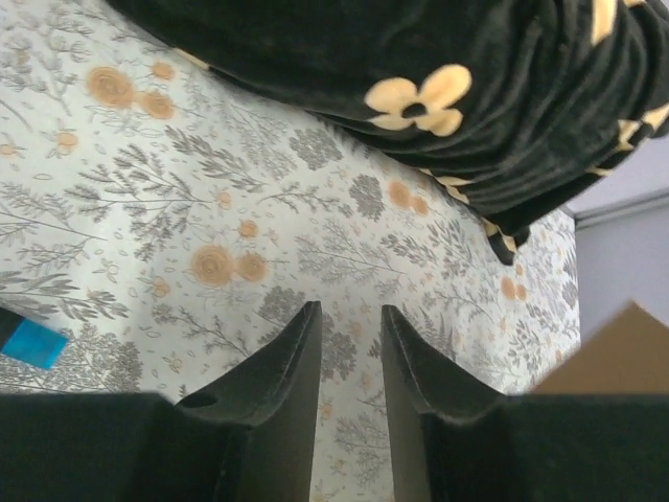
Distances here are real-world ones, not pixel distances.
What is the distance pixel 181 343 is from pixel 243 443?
1.221 feet

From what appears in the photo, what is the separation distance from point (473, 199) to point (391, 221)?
0.417 feet

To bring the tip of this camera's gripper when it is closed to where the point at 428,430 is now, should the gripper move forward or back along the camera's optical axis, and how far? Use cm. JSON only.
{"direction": "back", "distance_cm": 9.5}

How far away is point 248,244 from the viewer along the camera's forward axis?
45.7 centimetres

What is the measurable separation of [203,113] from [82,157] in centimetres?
12.6

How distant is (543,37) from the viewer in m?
0.405

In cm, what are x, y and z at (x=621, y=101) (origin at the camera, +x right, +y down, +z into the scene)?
(30.9, -16.1, 46.4)

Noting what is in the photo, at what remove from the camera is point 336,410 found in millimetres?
472

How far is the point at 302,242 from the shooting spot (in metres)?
0.497

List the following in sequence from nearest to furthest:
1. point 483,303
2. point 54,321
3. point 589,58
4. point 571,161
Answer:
1. point 54,321
2. point 589,58
3. point 571,161
4. point 483,303

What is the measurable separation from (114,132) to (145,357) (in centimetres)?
19.7

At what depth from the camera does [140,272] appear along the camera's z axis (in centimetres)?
39.0

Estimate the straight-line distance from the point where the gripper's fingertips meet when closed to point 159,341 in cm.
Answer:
28.7

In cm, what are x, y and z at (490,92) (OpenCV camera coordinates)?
(15.4, -15.6, 43.3)

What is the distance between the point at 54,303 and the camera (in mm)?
348

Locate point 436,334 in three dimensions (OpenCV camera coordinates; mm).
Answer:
(137, 111, 594)

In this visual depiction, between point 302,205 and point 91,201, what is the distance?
209mm

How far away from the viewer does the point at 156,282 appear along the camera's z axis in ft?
1.298

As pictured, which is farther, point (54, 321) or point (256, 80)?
point (256, 80)

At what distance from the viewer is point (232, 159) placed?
0.470m

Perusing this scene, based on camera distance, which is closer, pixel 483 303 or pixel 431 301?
pixel 431 301

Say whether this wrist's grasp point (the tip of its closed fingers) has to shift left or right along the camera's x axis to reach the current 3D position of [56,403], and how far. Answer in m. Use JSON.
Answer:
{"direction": "left", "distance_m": 0.028}

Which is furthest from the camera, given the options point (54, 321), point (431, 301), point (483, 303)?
point (483, 303)

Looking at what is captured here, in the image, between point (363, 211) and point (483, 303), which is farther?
point (483, 303)

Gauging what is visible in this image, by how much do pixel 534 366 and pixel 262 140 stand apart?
557mm

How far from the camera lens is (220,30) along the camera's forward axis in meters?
0.404

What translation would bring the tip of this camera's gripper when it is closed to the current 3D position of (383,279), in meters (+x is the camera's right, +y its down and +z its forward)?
(0.054, 0.015, 0.408)
